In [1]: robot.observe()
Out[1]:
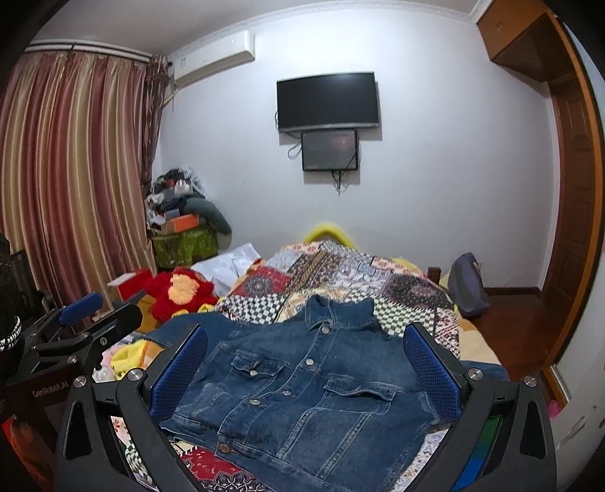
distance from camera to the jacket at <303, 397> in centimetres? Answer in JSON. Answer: {"estimate_cm": 37.2}
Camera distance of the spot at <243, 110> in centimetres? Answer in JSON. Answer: {"estimate_cm": 163.9}
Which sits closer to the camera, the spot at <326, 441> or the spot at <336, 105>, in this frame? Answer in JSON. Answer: {"estimate": "spot at <326, 441>"}
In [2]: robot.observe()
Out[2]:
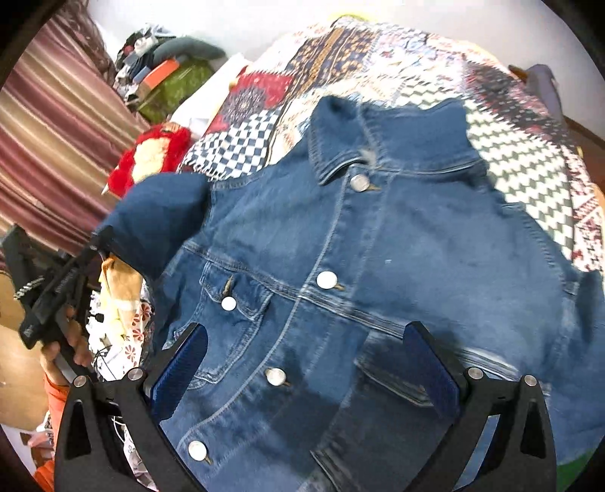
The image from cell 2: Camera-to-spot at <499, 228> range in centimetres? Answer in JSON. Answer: {"estimate_cm": 16.6}
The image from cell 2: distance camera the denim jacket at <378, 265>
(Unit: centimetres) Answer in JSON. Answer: {"estimate_cm": 20.2}
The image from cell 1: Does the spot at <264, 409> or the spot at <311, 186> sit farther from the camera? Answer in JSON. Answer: {"estimate": "spot at <311, 186>"}
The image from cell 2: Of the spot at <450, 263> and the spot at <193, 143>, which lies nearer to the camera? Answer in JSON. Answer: {"estimate": "spot at <450, 263>"}
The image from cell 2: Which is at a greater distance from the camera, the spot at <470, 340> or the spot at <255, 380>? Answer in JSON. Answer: {"estimate": "spot at <255, 380>"}
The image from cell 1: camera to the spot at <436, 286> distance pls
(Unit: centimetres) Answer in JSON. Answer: {"estimate_cm": 81.7}
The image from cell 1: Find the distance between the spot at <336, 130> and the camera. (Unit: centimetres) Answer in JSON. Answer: {"estimate_cm": 148.0}
